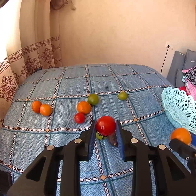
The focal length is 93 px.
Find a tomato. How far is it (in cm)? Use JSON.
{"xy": [106, 125], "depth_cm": 11.3}
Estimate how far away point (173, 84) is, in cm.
130.0
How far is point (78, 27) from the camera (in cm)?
78.9
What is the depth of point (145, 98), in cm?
32.6
